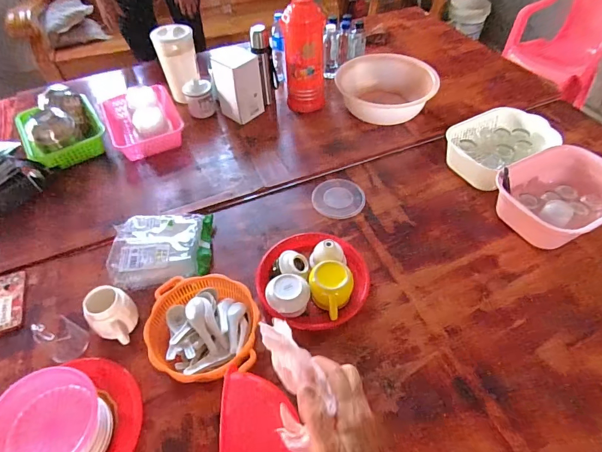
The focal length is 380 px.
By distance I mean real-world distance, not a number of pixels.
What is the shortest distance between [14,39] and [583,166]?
8.009 ft

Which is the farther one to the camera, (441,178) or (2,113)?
(2,113)

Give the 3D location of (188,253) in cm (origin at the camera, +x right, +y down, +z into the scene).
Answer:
(-26.3, 6.4, 89.7)

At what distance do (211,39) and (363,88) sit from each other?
50.27 inches

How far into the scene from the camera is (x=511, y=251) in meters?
0.92

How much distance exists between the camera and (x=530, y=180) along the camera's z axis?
1020mm

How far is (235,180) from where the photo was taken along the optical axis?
3.633 feet

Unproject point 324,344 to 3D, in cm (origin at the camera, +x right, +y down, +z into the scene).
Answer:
(4.8, 23.8, 77.1)

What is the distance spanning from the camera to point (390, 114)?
3.862ft

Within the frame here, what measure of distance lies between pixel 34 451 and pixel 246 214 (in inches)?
25.32

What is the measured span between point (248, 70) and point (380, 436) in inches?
40.85

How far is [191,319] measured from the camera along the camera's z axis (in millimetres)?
757

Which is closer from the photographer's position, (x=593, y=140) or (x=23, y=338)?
(x=23, y=338)

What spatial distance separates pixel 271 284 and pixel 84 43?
6.723ft

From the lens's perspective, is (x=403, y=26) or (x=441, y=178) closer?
(x=441, y=178)

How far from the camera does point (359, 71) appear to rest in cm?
132.7

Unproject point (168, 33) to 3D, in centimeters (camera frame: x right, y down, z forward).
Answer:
(-42.7, -62.0, 123.0)

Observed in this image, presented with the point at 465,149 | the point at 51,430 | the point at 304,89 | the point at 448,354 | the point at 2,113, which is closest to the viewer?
the point at 51,430

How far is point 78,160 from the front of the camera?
46.06 inches

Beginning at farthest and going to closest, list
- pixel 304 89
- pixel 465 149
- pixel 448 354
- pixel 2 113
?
pixel 2 113 > pixel 304 89 > pixel 465 149 > pixel 448 354

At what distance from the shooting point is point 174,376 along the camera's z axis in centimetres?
69.8

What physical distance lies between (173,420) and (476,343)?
2.008 feet

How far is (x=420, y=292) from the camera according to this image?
854 millimetres
